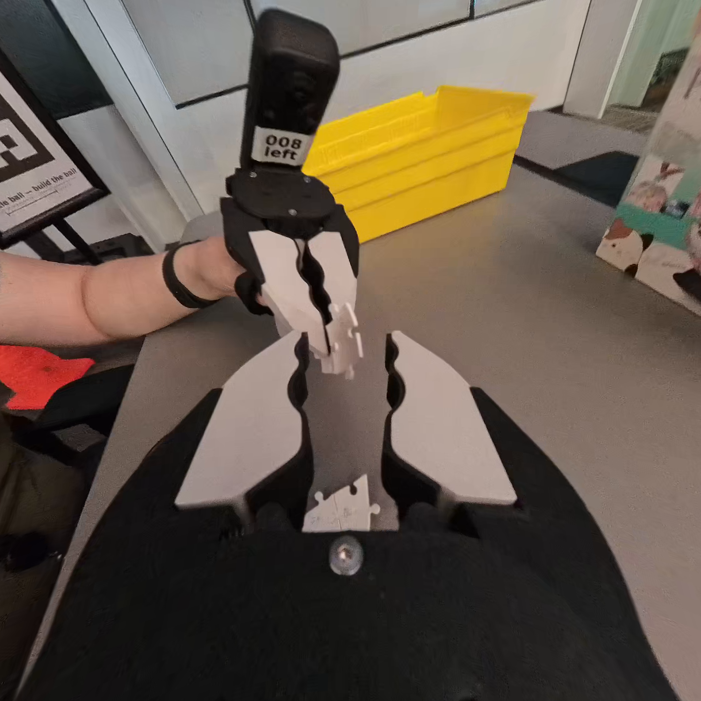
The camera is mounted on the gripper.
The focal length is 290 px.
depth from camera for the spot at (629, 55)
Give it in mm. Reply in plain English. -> The range from the camera to the spot at (629, 55) is 2269mm.
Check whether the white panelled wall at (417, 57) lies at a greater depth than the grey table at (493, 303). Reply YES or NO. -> YES
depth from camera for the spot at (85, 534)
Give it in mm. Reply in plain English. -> The estimated depth of the spot at (85, 534) from the camera is 216mm.
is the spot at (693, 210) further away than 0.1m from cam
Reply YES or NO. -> YES
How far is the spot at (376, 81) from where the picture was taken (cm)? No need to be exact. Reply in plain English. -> Along the camera's viewing axis, the spot at (376, 81) is 225cm out.
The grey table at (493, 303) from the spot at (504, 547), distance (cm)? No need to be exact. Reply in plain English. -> The spot at (504, 547) lies at a distance from the grey table at (493, 303) of about 26cm.
